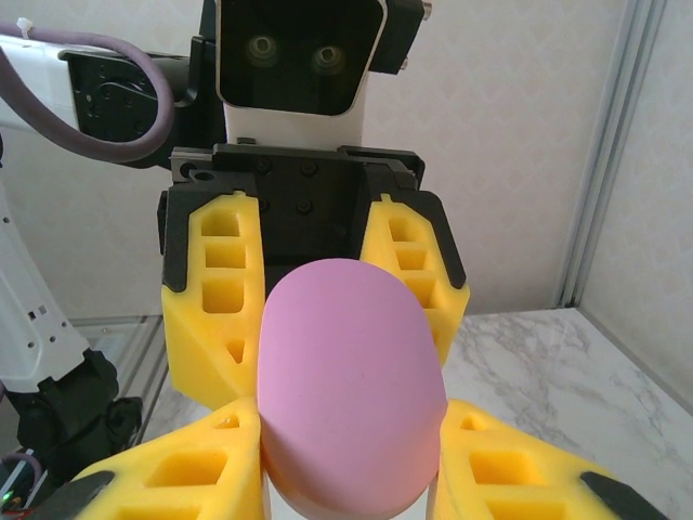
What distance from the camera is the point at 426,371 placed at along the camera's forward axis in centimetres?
9.3

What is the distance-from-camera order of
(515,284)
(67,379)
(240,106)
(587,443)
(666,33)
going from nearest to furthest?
1. (240,106)
2. (67,379)
3. (587,443)
4. (666,33)
5. (515,284)

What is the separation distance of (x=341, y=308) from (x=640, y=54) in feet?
2.452

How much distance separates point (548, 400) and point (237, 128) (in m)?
0.578

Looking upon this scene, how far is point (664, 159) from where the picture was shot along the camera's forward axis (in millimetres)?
604

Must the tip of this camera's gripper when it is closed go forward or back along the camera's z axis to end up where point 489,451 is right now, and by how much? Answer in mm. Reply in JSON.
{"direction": "back", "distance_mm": 24}

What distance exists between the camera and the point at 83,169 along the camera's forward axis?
63.5cm

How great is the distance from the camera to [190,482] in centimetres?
7.0

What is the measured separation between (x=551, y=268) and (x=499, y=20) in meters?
0.454

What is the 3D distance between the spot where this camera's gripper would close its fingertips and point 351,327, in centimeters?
2.0

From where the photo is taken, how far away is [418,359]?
0.094 metres

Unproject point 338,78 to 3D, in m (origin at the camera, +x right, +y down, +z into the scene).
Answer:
(-0.003, -0.059, 0.137)

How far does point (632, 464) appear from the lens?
0.487 m

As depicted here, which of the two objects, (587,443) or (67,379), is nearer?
(67,379)

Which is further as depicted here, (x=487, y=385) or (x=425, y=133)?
(x=425, y=133)

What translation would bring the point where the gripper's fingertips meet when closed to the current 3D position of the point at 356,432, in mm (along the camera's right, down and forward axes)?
(1, -3, -13)

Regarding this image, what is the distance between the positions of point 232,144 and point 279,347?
3.48 inches

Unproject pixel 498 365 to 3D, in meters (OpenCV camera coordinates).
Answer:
(0.228, 0.160, 0.640)

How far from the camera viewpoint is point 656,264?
0.630 m

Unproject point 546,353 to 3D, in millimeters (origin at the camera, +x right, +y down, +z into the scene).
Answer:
(313, 148, 666)

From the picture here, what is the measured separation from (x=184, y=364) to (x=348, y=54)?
0.101 m

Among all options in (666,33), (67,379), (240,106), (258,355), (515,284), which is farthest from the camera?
(515,284)

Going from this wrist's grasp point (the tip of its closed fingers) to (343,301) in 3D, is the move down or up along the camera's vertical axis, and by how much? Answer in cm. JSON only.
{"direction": "up", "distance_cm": 2.6}

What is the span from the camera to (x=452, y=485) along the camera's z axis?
0.060 meters

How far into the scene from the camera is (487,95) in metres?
0.652

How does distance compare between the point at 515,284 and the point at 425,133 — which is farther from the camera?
the point at 515,284

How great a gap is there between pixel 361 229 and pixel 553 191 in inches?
27.32
